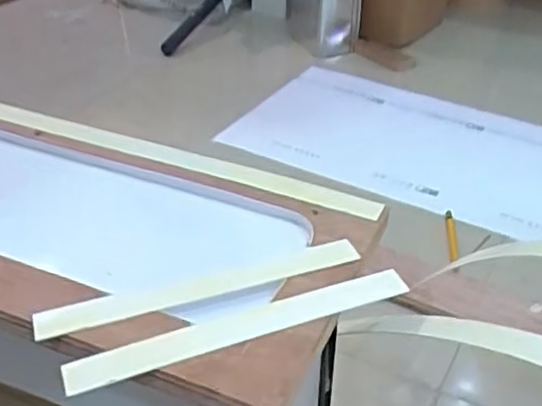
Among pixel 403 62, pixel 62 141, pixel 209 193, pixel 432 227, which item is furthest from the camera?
pixel 403 62

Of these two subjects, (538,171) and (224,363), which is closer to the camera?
(224,363)

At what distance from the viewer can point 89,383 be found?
1.401ft

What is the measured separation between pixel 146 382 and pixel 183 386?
2.7 centimetres

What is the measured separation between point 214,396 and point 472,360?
43.9cm

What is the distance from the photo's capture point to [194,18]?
158.2 centimetres

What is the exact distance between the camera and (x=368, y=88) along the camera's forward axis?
1.372 m

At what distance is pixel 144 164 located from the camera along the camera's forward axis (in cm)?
63.2

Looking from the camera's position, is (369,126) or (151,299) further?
(369,126)

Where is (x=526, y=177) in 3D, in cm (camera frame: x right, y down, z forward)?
(50.4, -5.1, 127.3)

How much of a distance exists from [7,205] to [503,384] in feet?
1.919

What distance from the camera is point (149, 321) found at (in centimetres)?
47.1

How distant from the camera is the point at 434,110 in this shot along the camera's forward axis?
1.281 metres

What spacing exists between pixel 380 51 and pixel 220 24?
0.396 metres

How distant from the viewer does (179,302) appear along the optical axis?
48.7cm

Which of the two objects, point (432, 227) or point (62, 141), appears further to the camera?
point (432, 227)

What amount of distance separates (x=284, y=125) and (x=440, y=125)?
328 mm

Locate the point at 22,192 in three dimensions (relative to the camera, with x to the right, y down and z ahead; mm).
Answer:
(-254, -11, 703)

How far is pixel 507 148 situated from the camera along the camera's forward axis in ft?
4.089

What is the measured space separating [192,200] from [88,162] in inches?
4.56

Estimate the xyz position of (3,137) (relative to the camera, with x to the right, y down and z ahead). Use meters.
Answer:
(-0.270, -0.066, 0.697)

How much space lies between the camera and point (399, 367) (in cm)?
77.9

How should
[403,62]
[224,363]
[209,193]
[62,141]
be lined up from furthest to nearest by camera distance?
[403,62] → [62,141] → [209,193] → [224,363]
